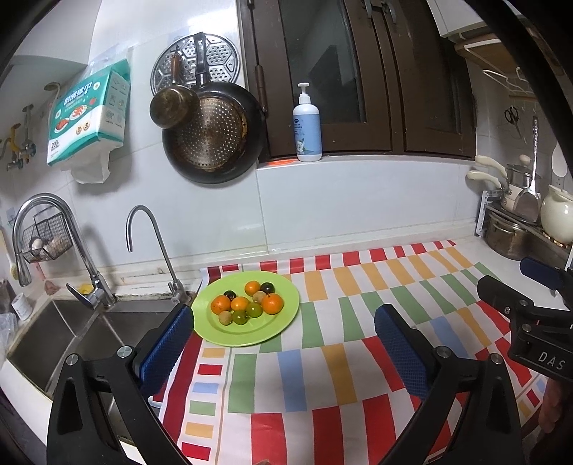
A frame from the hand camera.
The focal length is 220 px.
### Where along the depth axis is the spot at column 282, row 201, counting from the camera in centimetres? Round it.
The z-distance from the camera to the spot at column 282, row 201 is 50 cm.

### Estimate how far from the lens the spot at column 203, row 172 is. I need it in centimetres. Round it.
The distance from the camera to the spot at column 203, row 172 is 42 cm.

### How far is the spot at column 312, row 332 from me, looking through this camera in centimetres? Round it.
In camera coordinates, the spot at column 312, row 332 has a depth of 36 cm.

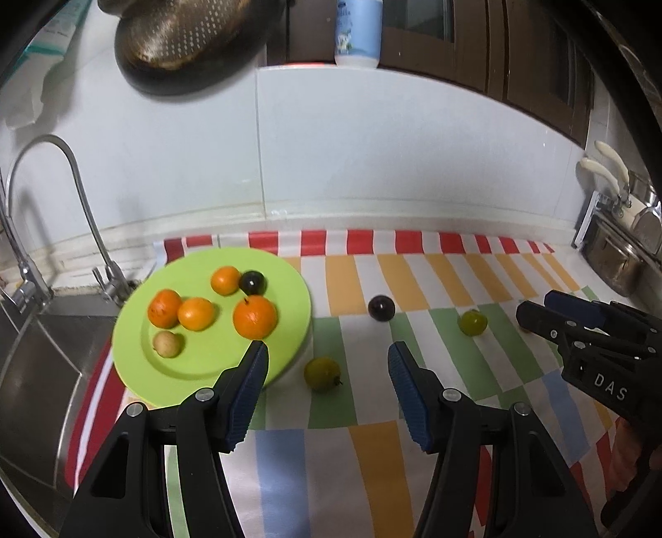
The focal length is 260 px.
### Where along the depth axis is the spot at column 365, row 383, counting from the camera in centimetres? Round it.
The z-distance from the camera to the spot at column 365, row 383 is 20 cm.

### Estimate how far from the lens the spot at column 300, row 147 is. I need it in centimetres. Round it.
The distance from the camera to the spot at column 300, row 147 is 29 cm.

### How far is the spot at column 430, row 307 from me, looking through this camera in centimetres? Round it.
In camera coordinates, the spot at column 430, row 307 has a depth of 27 cm.

